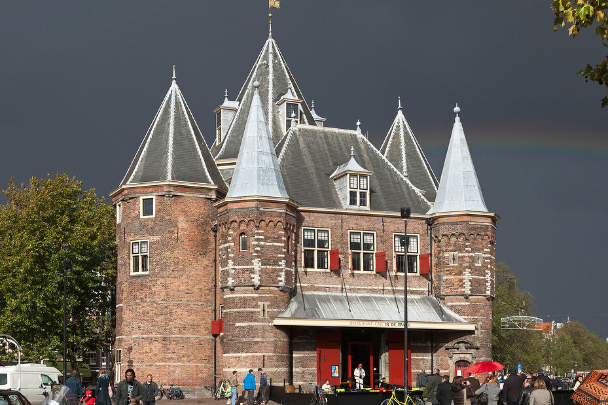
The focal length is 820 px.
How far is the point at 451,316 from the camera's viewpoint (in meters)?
44.0

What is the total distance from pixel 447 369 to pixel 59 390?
29517mm

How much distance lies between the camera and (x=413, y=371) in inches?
1737

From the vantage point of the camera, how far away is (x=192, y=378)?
42396 millimetres

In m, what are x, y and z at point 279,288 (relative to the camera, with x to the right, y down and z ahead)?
(-1.21, 4.29, 40.84)

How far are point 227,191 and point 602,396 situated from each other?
36995 mm

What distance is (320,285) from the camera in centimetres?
4339

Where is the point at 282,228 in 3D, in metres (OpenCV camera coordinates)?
(-1.09, 1.32, 41.24)

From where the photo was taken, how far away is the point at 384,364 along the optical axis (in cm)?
4378

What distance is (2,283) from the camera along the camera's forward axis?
48.8 m

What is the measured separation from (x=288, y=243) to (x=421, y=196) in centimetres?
1030

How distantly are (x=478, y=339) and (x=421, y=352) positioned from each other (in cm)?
311

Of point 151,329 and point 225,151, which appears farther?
point 225,151

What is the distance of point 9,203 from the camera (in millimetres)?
53652

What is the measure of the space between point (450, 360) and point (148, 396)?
2167cm

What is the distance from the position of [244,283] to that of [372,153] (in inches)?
524

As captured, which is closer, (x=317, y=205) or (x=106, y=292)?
(x=317, y=205)

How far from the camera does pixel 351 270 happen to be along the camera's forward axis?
44.4 metres

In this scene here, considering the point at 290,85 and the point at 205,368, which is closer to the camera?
the point at 205,368

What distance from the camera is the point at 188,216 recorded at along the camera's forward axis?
43535 mm

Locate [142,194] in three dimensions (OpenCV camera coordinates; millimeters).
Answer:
(-8694, -423, 43821)
